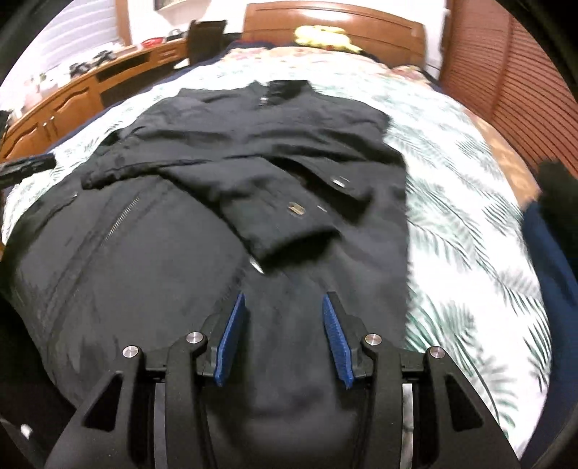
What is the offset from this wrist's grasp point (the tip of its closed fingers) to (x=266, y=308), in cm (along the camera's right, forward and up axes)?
(-1.0, 0.2, -0.6)

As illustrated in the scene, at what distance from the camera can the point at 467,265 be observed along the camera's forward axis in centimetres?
16.6

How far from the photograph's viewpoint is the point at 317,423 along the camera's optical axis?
0.285 feet

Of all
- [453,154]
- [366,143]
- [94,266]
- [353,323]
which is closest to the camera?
[353,323]

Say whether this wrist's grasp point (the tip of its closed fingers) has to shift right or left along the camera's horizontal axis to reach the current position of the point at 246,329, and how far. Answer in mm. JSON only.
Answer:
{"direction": "left", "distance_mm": 22}

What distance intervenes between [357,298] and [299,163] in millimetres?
147

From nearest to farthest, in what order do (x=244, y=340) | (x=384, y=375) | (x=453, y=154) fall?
(x=384, y=375) → (x=244, y=340) → (x=453, y=154)

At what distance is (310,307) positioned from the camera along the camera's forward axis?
13.1cm

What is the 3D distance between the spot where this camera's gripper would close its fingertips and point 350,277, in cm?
4.7

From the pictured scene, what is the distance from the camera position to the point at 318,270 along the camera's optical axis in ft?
0.489

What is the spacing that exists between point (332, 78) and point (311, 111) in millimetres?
437

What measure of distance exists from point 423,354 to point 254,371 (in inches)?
3.37

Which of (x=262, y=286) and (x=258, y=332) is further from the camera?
(x=262, y=286)

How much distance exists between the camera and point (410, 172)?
10.53 inches

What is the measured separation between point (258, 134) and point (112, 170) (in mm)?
204

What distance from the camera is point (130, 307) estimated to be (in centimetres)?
12.1

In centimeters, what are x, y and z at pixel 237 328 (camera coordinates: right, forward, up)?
(-2.0, 9.4, -4.1)

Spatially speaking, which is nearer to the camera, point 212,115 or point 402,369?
point 402,369

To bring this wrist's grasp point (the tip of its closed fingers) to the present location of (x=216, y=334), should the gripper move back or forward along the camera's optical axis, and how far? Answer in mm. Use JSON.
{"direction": "back", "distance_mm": 49}

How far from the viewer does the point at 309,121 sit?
0.324 meters

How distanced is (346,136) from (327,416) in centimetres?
26.4

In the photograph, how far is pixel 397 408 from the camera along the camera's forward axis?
1.67 inches

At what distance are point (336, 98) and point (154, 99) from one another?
1.826 feet

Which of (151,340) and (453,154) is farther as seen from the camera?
(453,154)

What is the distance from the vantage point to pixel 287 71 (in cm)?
70.2

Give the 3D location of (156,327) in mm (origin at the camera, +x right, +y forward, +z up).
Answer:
(-78, 115, -55)

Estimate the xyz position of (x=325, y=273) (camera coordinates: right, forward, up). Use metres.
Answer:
(0.029, 0.147, -0.023)
